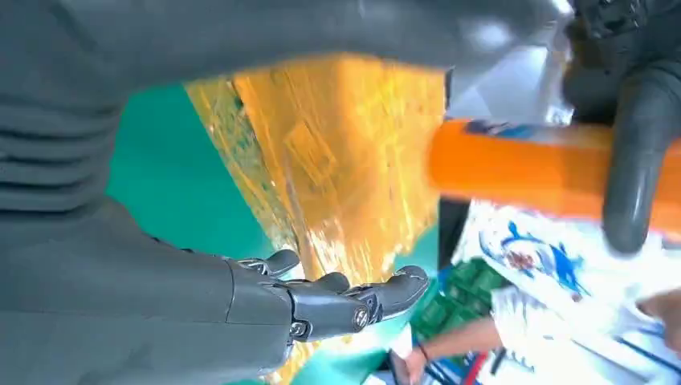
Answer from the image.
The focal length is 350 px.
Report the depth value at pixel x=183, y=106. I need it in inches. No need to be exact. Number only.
9
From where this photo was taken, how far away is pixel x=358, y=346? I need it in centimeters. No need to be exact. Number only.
67
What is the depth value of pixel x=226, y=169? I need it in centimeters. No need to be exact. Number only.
27
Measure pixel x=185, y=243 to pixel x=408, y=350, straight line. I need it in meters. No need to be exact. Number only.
0.88
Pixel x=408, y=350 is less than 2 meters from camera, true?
yes
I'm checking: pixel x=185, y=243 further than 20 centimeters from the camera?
yes
